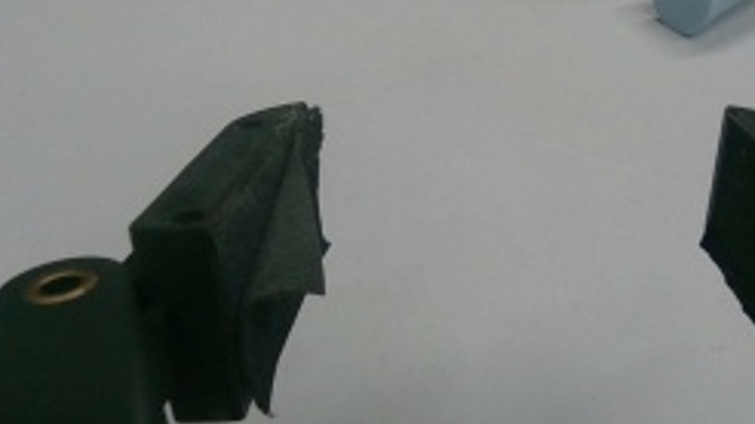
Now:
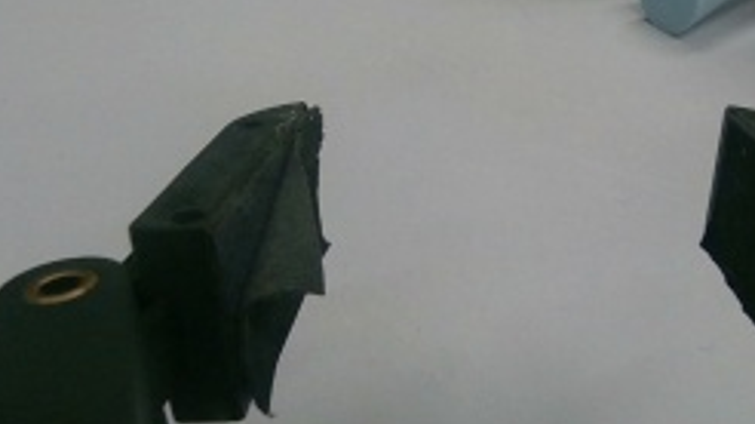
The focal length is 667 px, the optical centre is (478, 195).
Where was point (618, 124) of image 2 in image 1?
[628, 123]
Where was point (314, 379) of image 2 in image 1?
[323, 372]
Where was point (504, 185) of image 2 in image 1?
[514, 183]
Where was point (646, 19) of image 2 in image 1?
[657, 20]
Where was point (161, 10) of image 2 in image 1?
[174, 5]
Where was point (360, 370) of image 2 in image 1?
[369, 363]
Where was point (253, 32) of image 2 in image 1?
[265, 28]
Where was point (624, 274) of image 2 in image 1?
[633, 273]
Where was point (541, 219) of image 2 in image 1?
[551, 217]
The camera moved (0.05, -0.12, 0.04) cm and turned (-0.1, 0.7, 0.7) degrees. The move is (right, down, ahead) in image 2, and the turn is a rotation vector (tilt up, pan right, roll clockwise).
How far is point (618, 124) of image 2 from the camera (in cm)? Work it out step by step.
Match in image 1: (628, 123)
Lens distortion: small
Corrected for the turn = (628, 123) rotated by (0.1, -0.7, -0.7) degrees = (619, 120)
Parallax in y = 120 - 124 = -4 px, too small to triangulate
Depth ≈ 24.0 cm
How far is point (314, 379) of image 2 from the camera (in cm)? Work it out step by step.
Match in image 1: (323, 372)
Lens distortion: small
Corrected for the turn = (323, 372) rotated by (0.1, -0.7, -0.7) degrees = (317, 373)
Parallax in y = 373 - 379 = -6 px, too small to triangulate
Depth ≈ 14.9 cm
